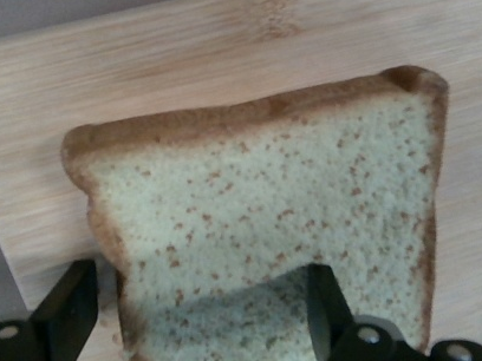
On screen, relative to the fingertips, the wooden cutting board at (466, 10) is higher.
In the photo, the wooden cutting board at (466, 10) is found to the right of the gripper.
